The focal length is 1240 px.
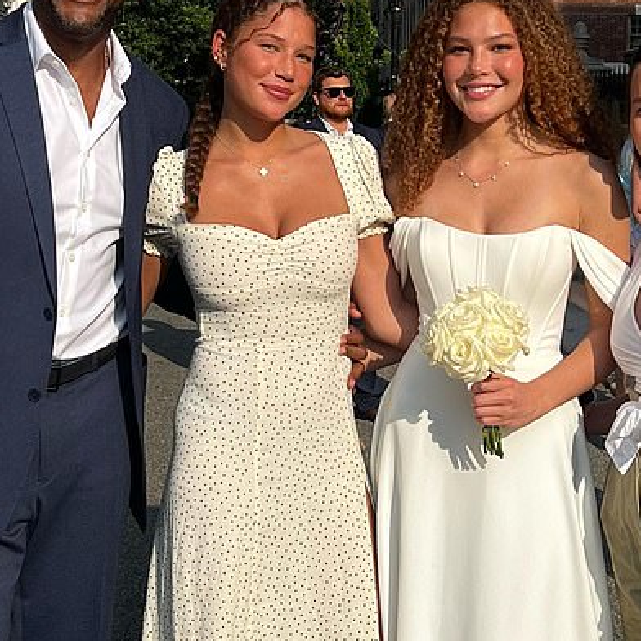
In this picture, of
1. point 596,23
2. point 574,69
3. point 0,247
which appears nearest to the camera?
point 0,247

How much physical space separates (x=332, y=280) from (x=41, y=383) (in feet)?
2.92

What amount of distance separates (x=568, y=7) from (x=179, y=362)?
35.0 metres

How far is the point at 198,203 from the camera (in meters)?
3.58

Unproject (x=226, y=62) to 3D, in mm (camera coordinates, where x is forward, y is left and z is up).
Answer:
(3632, 276, 757)

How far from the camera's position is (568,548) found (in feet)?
11.5

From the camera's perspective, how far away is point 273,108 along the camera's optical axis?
11.8 ft

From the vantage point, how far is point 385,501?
378cm

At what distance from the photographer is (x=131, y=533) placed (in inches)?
270

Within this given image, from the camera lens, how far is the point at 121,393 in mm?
3488

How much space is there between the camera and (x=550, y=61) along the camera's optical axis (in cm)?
368

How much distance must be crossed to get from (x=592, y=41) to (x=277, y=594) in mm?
42299

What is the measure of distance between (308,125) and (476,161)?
6.53 meters

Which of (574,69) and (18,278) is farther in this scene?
(574,69)

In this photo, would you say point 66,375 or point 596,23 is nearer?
point 66,375

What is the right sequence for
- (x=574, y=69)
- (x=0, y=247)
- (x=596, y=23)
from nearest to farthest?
(x=0, y=247) → (x=574, y=69) → (x=596, y=23)

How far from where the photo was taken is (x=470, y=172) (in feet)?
12.4

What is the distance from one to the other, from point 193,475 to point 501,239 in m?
1.11

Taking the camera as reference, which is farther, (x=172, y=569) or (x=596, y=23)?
(x=596, y=23)

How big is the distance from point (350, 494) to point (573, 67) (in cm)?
144

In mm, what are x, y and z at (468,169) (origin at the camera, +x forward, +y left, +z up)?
(3808, -456, 466)

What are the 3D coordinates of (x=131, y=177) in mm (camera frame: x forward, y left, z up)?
(3395, 517, 392)

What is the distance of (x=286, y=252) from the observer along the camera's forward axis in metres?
3.51
